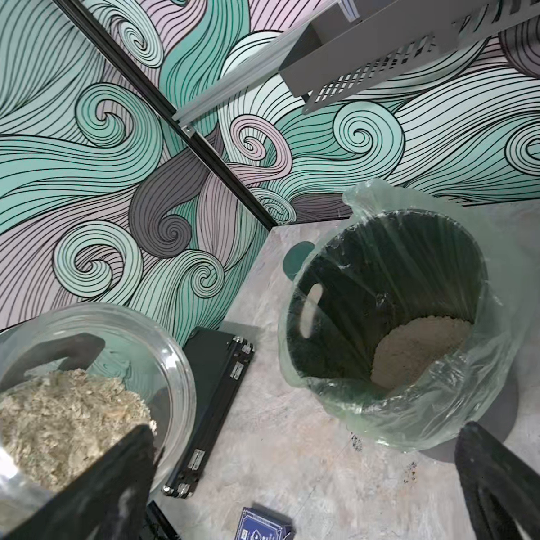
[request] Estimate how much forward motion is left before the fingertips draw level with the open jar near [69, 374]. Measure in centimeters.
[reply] 5.3
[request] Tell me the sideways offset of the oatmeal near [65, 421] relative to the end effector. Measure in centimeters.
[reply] 11.2 left
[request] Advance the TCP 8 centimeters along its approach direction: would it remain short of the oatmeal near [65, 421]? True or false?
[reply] False.
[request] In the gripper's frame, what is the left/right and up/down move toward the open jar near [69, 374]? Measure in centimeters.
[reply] 11.9 left / 2.8 down
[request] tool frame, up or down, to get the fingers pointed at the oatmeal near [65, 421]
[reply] down
